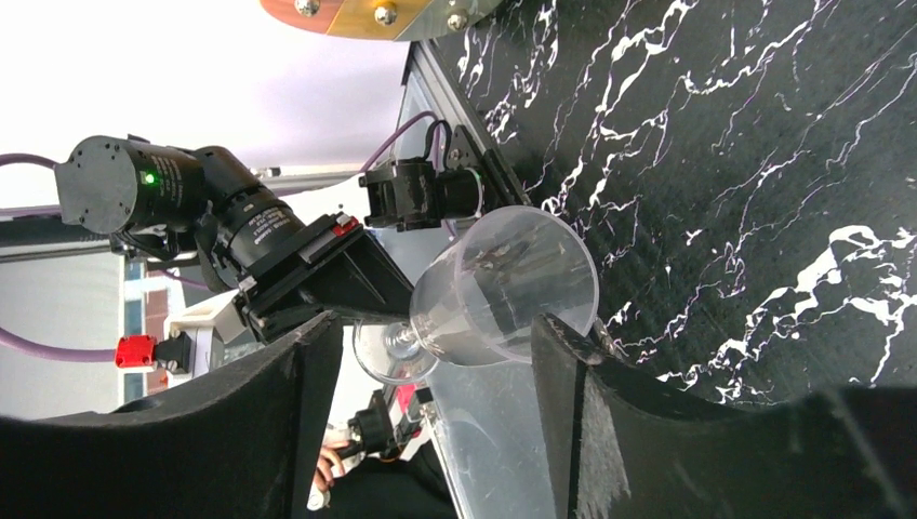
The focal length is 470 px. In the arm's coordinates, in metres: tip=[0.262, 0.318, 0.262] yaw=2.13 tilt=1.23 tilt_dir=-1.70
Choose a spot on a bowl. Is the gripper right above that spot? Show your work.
Bowl: pixel (508, 285)
Spot straight below the gripper: (503, 308)
Offset right in the image ~ -0.002 m
Offset up in the image ~ 0.007 m
Image right, in the arm's axes = (cos(yaw), sin(yaw)) = (cos(2.13), sin(2.13)) = (-0.531, 0.848)
Image up, in the arm's axes = (-sin(yaw), cos(yaw)) = (-0.848, -0.531)
Move = offset right * image right + offset up * image up = -0.002 * (-0.531, 0.848) + 0.007 * (-0.848, -0.531) = (-0.005, -0.005) m
Target = tip + move = (0.262, 0.318) + (-0.005, -0.005) = (0.257, 0.313) m
Distance to move = sqrt((-0.005)**2 + (-0.005)**2) = 0.007 m
Lined up (within 0.02 m)? 0.007 < 0.02, so yes
